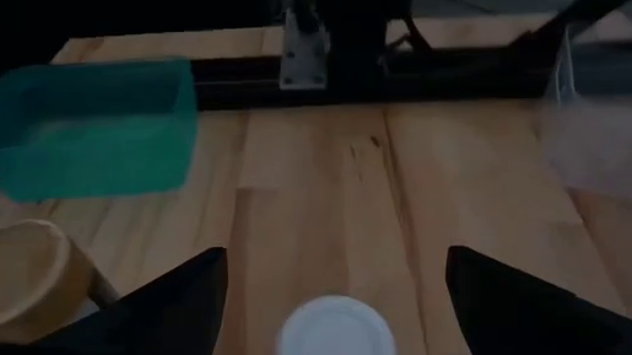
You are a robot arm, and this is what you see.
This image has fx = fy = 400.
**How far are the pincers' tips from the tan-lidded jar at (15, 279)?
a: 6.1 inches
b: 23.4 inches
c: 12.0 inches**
a: 6.1 inches

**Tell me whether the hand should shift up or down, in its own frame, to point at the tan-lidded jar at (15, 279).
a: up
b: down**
b: down

